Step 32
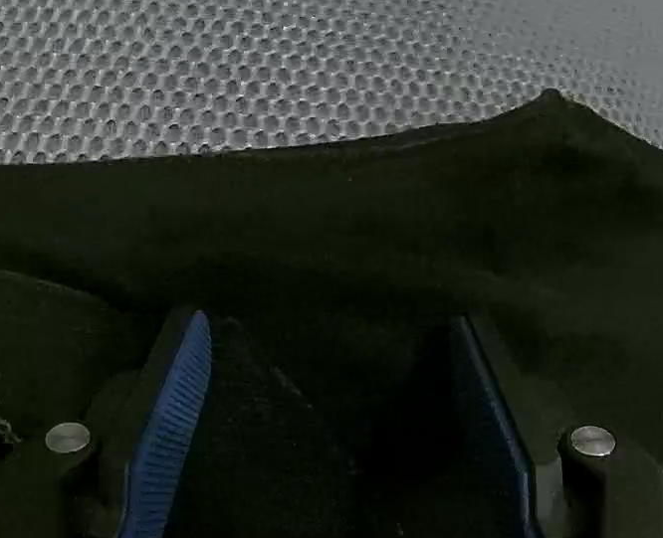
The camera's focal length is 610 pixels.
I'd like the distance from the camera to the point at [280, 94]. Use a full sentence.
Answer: The point at [280, 94] has a depth from the camera of 17.0cm.
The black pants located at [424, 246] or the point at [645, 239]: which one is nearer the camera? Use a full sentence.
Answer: The nearer to the camera, of the black pants located at [424, 246] and the point at [645, 239], is the black pants located at [424, 246].
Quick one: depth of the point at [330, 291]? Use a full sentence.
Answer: The picture puts the point at [330, 291] at a depth of 13.6cm.
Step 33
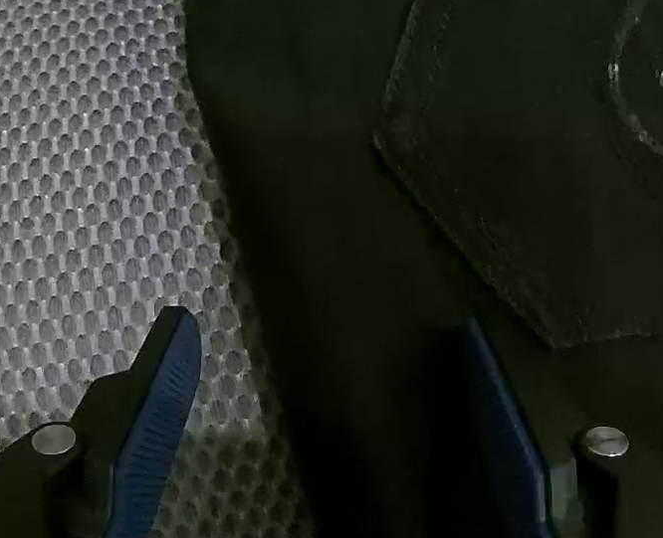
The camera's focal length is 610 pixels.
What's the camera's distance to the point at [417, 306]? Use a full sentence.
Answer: The camera is separated from the point at [417, 306] by 13.0cm.
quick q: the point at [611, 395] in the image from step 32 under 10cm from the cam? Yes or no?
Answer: no
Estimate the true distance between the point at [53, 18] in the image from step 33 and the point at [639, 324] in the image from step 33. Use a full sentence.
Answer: The actual distance between the point at [53, 18] in the image from step 33 and the point at [639, 324] in the image from step 33 is close to 17.8cm.
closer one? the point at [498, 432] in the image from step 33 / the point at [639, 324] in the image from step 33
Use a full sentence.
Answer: Comparing the point at [498, 432] in the image from step 33 and the point at [639, 324] in the image from step 33, the smaller distance from the camera belongs to the point at [498, 432] in the image from step 33.
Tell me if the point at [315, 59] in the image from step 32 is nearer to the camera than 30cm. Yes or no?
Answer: yes
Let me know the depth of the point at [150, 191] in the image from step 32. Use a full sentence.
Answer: The point at [150, 191] in the image from step 32 sits 13.6cm from the camera.
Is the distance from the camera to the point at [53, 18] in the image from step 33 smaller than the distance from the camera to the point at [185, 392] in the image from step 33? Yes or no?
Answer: no
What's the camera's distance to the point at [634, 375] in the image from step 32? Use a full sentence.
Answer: The estimated depth of the point at [634, 375] in the image from step 32 from the camera is 15.9cm.
